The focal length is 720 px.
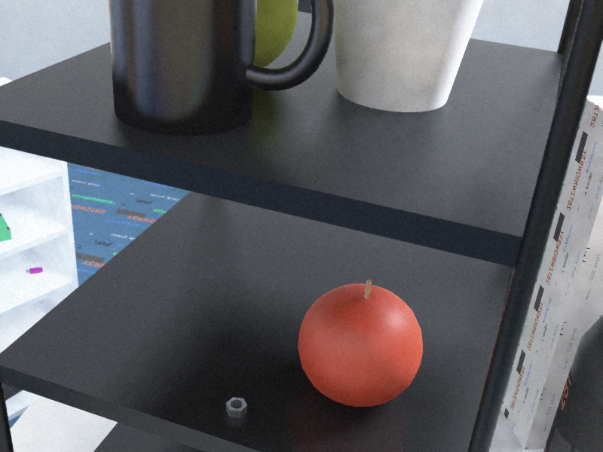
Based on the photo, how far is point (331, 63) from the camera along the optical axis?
431 millimetres

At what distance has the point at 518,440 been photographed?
1.960 ft

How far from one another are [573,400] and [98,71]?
1.213 ft

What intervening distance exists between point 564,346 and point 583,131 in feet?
0.526

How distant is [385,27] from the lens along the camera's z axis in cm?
34.0

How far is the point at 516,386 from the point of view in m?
0.598

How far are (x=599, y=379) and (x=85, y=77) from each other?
1.190 feet

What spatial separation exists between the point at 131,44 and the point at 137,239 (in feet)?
0.790

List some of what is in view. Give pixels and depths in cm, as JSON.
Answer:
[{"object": "nut", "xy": [238, 404], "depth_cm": 38.1}]

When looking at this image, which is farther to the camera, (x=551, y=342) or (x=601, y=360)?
(x=551, y=342)

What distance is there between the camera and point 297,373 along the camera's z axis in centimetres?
40.9

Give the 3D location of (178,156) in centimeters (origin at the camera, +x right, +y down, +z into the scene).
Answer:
(-5.1, -2.9, 29.9)

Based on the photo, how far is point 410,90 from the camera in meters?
0.358

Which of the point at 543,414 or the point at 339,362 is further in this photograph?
the point at 543,414

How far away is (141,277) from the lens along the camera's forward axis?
481 mm

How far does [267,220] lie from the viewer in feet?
1.844

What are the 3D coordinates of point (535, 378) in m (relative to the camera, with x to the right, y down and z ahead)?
(0.183, 0.120, 0.567)

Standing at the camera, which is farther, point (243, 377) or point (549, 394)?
point (549, 394)
